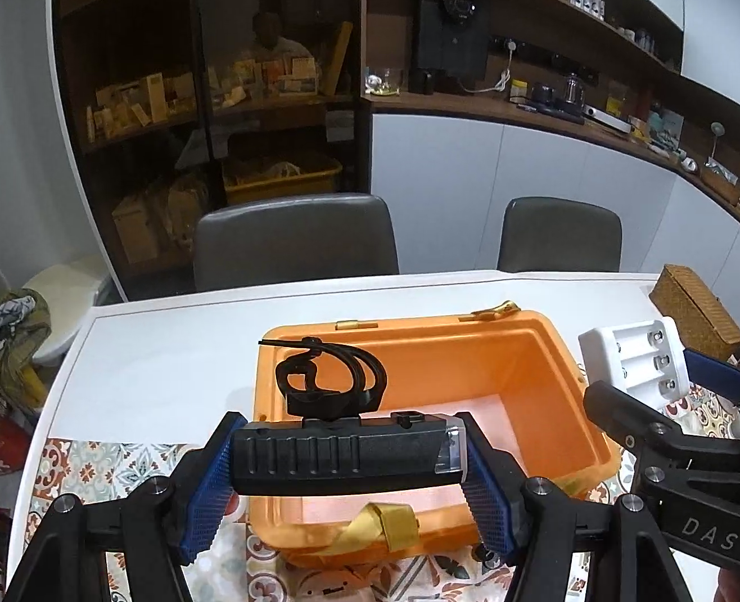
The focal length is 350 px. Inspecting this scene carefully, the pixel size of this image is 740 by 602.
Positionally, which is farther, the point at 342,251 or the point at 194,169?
the point at 194,169

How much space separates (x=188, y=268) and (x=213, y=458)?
1147 millimetres

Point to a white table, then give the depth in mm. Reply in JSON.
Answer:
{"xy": [172, 357], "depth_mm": 456}

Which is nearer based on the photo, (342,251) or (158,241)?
(342,251)

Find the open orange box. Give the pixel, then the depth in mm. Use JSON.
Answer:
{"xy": [565, 396], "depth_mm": 280}

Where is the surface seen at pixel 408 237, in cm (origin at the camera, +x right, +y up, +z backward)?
(11.6, 19.1, -102.0)

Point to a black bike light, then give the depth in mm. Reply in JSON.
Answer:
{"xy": [341, 456], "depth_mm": 88}

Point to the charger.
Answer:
[633, 357]

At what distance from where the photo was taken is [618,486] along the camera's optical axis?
12.53 inches

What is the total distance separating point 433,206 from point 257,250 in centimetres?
57.4

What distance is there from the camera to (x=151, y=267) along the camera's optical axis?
3.340ft

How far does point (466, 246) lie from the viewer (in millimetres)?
1098

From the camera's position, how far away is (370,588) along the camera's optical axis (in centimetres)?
22.9

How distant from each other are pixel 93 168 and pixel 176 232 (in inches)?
14.99

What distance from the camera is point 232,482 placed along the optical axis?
84 millimetres

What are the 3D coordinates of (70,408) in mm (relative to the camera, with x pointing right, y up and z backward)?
(-455, -154, -360)

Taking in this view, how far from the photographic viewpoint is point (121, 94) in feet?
2.312

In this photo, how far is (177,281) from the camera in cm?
106.8

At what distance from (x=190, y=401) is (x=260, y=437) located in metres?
0.387

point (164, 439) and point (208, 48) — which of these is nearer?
point (164, 439)

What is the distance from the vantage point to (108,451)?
32.4cm
